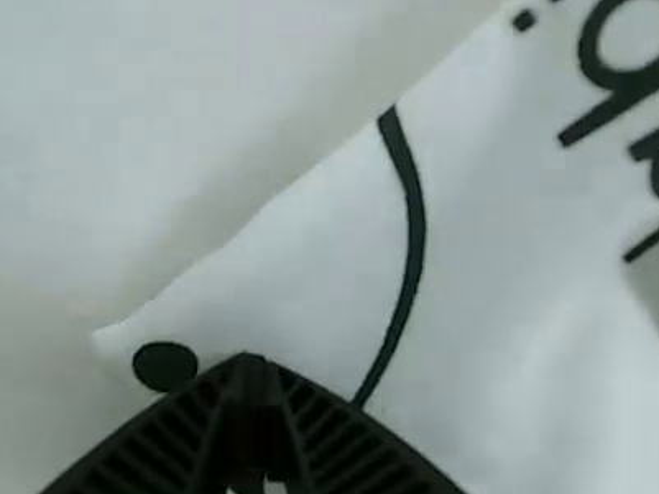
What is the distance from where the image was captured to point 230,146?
0.127 m

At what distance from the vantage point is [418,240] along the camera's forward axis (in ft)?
0.451

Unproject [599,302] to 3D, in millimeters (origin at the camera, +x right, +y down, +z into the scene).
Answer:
(52, 11, 145)

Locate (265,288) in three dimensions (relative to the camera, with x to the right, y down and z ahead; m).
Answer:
(-0.012, 0.008, 0.138)

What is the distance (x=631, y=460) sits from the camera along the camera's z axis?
6.17 inches

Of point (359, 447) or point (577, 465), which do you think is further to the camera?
point (577, 465)

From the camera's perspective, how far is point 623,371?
150mm

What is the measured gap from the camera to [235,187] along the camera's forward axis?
0.130 metres

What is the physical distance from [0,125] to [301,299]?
0.060m

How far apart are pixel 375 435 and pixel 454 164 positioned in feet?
0.169

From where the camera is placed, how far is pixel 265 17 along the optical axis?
121 mm

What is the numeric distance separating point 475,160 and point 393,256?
23 mm

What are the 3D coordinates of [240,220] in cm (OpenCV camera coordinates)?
(-1.6, -0.5, 13.2)

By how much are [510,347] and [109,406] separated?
8.0 centimetres

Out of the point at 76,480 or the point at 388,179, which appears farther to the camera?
the point at 388,179

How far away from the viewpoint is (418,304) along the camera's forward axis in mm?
142

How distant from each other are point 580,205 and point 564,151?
0.011m

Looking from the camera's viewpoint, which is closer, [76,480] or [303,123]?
[76,480]

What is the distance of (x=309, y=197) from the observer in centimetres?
13.2

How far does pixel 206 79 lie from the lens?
0.404 feet

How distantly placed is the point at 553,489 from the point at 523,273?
0.168 feet
